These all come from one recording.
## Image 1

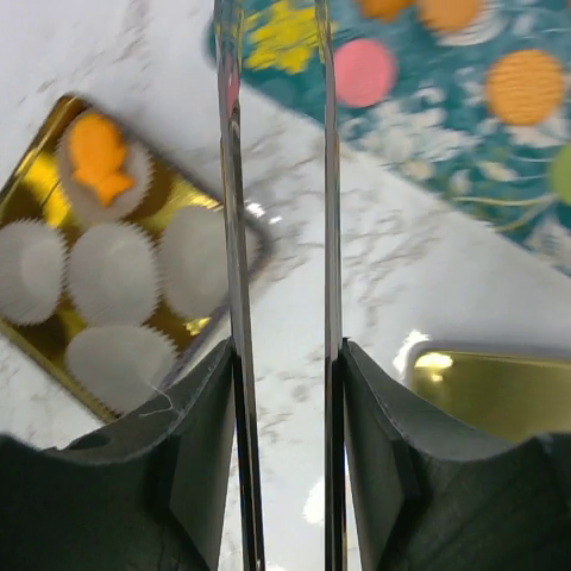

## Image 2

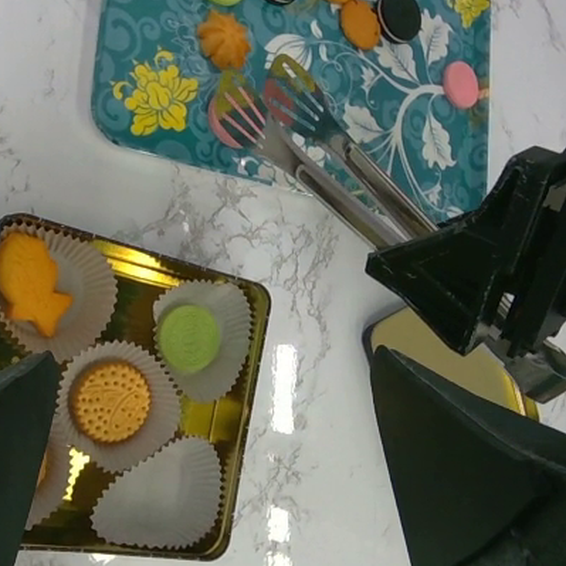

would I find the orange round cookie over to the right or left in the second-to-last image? Right
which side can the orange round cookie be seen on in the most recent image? Left
